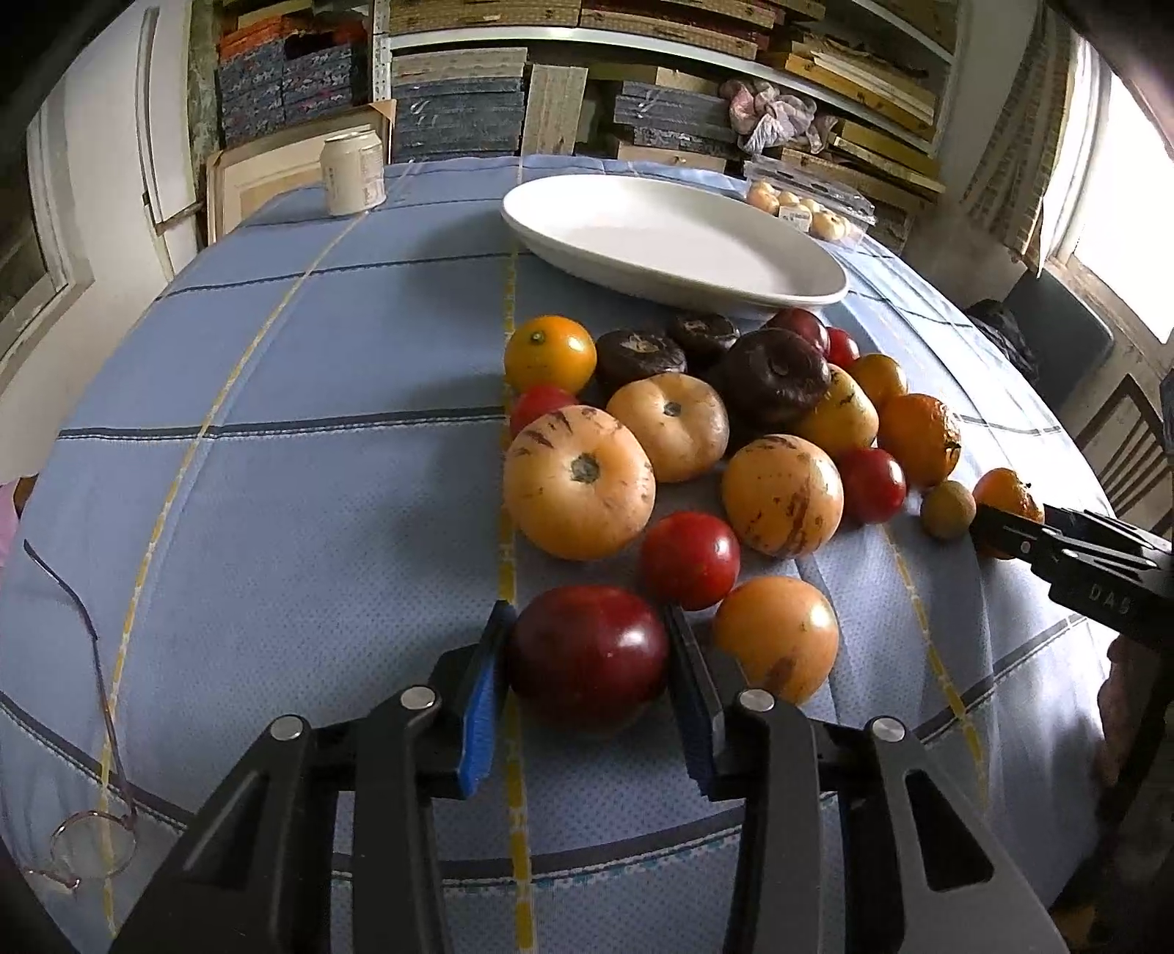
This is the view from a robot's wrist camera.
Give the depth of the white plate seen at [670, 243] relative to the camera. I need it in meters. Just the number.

0.318

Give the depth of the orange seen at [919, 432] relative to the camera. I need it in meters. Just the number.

0.165

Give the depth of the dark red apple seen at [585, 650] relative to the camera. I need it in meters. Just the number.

0.092

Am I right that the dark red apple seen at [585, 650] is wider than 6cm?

No

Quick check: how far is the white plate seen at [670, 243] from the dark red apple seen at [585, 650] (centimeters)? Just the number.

33.5

